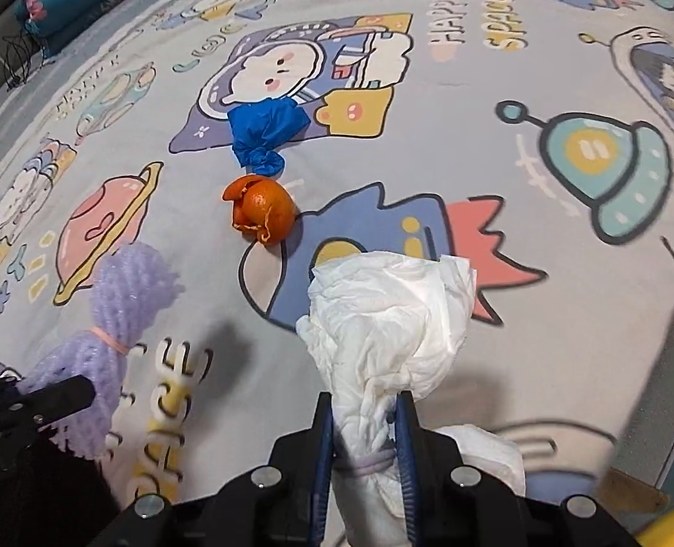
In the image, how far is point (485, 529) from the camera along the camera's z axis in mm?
55

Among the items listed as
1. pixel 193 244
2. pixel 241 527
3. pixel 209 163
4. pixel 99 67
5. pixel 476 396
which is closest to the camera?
pixel 241 527

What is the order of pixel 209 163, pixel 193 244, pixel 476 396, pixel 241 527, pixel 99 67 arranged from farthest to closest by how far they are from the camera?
pixel 99 67, pixel 209 163, pixel 193 244, pixel 476 396, pixel 241 527

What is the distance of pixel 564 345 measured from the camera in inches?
8.06

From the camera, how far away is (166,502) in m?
0.065

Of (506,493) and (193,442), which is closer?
(506,493)

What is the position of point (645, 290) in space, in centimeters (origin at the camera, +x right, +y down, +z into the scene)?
(21.4, 0.7, 20.5)

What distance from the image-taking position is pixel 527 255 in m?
0.236

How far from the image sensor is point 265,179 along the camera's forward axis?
11.45 inches

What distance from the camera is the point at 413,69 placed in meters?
0.350

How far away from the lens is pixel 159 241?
0.328 metres

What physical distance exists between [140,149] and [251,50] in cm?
19.7

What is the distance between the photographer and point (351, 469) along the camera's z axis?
10.4cm

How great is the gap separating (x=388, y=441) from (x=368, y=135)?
0.900 feet

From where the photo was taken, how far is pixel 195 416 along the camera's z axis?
241mm

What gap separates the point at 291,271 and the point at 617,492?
271mm

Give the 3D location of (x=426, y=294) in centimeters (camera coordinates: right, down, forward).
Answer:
(3.0, 0.7, 12.7)

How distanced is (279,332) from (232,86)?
329 mm

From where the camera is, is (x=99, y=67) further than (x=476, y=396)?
Yes

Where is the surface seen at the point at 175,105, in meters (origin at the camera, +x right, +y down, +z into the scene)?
(-0.215, -0.225, 0.444)

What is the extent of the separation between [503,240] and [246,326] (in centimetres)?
18.8

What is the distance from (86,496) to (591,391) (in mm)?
356
